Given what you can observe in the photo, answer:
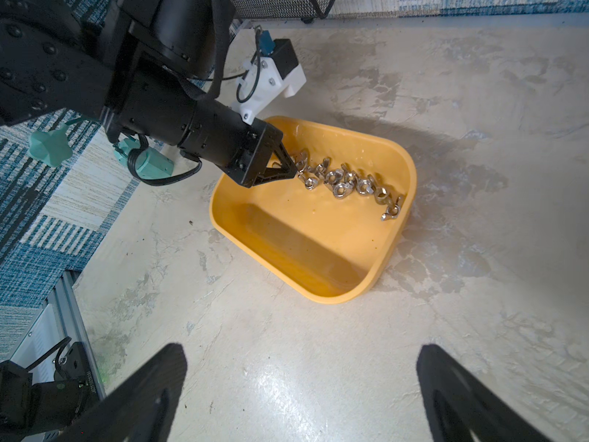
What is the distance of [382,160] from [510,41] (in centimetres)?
21.6

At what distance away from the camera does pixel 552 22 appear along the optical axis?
277mm

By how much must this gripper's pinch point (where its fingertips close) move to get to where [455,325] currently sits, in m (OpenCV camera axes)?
(0.145, 0.039, 0.130)

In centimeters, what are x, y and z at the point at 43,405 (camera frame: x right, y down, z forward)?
(-36.1, 24.8, 36.8)

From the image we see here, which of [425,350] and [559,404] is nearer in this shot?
[425,350]

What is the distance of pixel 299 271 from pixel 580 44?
380mm

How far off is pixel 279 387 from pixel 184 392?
15.2 centimetres

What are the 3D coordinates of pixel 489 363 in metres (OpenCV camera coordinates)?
(0.164, 0.112, 0.206)

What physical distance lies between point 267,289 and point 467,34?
413 mm

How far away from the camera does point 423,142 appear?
299 mm

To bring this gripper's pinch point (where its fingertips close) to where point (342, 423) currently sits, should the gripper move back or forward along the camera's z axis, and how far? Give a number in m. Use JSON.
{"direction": "forward", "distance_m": 0.147}

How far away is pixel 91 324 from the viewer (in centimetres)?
50.2

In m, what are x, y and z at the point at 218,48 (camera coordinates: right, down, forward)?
(-0.061, -0.128, 0.198)

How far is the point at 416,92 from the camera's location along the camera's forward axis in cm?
32.7

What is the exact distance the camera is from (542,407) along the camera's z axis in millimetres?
184

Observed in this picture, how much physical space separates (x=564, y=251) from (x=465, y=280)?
7.9 centimetres

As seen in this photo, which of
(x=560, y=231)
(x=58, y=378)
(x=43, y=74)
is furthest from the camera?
(x=58, y=378)

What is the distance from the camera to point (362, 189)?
310mm

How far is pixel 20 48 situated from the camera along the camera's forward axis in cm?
14.3

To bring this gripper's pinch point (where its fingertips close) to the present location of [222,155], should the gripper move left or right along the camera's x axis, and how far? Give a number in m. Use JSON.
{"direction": "left", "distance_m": 0.076}

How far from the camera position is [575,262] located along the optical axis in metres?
0.201

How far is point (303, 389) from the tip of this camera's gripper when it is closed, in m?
0.213

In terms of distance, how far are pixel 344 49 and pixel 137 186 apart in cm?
53.5

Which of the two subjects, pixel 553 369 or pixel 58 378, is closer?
pixel 553 369

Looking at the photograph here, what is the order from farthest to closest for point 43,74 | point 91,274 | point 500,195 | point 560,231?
point 91,274 > point 500,195 > point 560,231 > point 43,74

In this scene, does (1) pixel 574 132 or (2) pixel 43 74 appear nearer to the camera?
(2) pixel 43 74

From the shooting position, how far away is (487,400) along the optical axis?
0.066 metres
